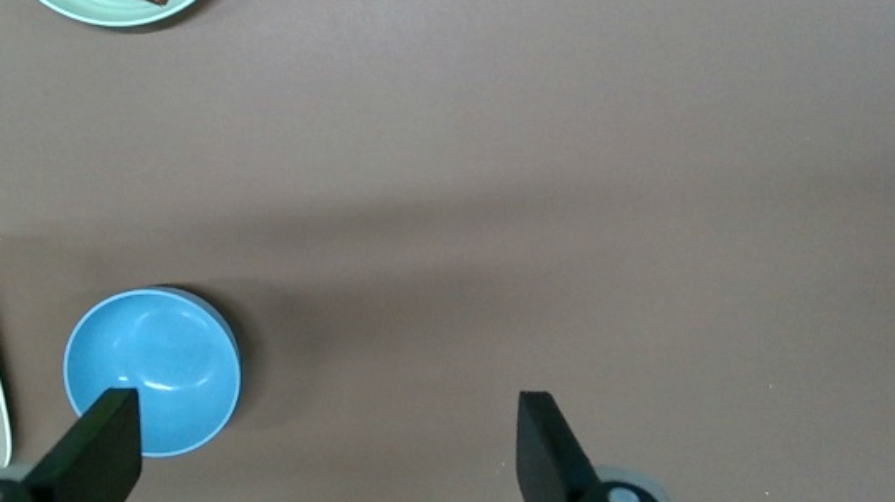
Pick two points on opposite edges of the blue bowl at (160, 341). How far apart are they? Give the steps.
Real span ≈ 13.6 cm
Edges: (80, 321), (231, 412)
Apparent span = √((231 - 80)² + (412 - 321)²) = 176 px
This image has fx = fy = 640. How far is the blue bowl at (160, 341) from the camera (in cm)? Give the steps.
Distance = focal length × real span / apparent span = 640 × 13.6 / 176 = 49.5 cm
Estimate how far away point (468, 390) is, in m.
0.54
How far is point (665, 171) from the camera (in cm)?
51.3
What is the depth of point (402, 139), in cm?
51.3
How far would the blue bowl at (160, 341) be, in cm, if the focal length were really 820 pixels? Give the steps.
Distance = focal length × real span / apparent span = 820 × 13.6 / 176 = 63.4 cm
